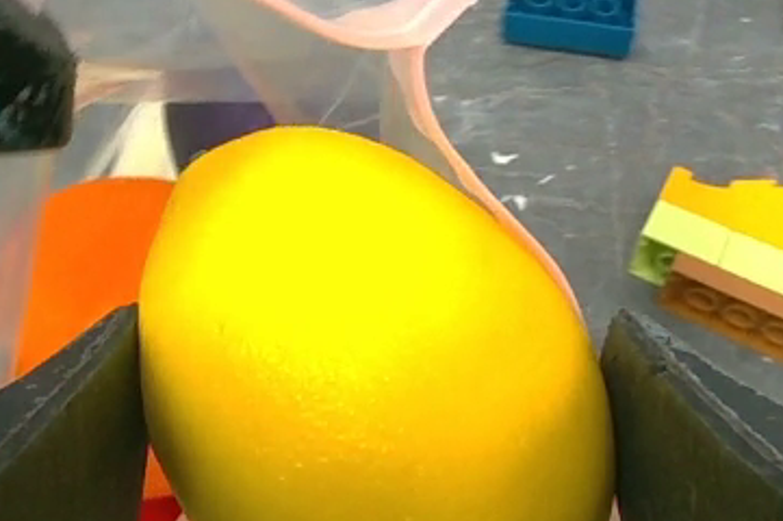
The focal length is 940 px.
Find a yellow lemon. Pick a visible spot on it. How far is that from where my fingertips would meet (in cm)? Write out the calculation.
Where the fingertips would meet: at (382, 328), depth ≈ 15.0 cm
Yellow lemon: at (380, 430), depth ≈ 11.5 cm
Forward = object depth - fingertip depth = 11.5 - 15.0 = -3.5 cm
Right of the fingertips ≈ 0.0 cm
Down from the fingertips ≈ 0.9 cm
Straight-line distance = √(forward² + right² + down²) = √((-3.5)² + 0.0² + 0.9²) = 3.6 cm
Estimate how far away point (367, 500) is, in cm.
11.4
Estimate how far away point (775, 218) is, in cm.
37.7
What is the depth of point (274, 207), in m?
0.13
